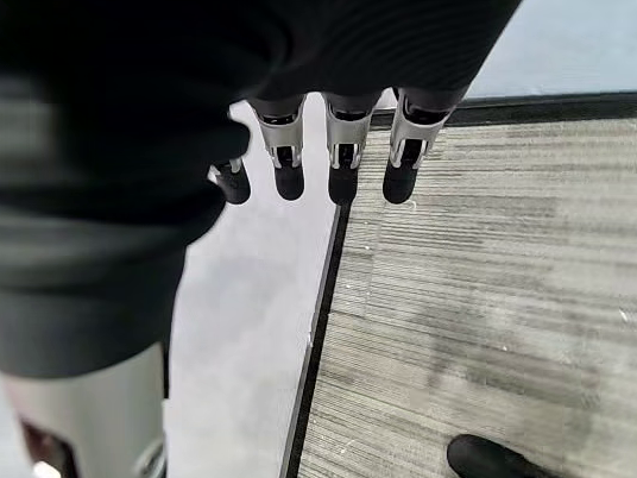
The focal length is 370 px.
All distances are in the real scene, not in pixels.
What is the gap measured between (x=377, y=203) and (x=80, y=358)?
0.75 meters

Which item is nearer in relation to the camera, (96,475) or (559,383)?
(96,475)

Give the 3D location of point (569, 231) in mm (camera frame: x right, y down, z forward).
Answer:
(398, -12, 603)

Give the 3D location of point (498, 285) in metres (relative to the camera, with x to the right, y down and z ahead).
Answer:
(0.300, 0.079, 0.629)

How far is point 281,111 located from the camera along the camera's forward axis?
129 mm

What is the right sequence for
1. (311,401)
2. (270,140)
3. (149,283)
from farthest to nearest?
(311,401), (270,140), (149,283)

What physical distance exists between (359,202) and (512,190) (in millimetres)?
289

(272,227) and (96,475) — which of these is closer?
(96,475)

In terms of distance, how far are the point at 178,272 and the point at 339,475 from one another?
0.74 metres

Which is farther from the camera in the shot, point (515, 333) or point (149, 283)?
point (515, 333)

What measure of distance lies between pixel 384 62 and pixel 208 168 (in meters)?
0.05

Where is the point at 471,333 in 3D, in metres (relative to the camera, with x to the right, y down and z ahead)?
(0.257, 0.159, 0.630)

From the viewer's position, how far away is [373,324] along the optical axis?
72.1cm

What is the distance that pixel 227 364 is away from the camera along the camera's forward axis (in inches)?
20.44

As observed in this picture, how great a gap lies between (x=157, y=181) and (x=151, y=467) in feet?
0.21

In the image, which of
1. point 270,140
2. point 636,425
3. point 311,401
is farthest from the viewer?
point 311,401

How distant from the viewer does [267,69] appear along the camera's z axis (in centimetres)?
7.5

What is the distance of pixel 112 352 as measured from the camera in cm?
6.4

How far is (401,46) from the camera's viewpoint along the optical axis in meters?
0.09

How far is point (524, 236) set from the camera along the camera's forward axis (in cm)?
63.1

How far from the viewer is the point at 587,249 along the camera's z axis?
1.920 ft

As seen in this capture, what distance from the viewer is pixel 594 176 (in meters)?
0.61

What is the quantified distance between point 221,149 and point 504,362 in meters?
0.65
